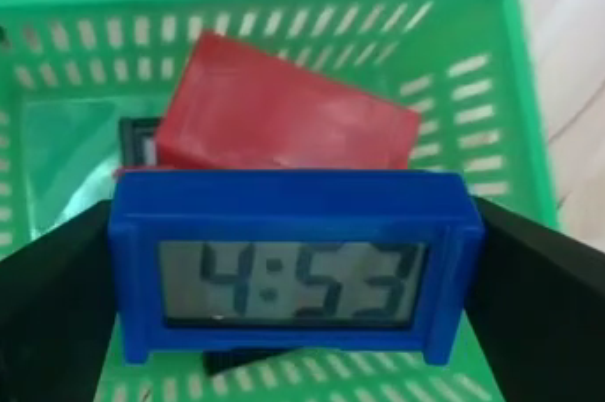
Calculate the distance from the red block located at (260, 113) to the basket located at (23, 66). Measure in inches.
2.7 in
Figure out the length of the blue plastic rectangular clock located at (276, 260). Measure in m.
That's around 0.060 m.
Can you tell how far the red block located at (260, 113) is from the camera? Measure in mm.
143 mm, roughly.
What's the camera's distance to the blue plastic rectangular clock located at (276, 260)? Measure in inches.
Somewhere near 3.7 in.
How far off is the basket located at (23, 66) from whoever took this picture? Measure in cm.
15.9 cm from the camera.
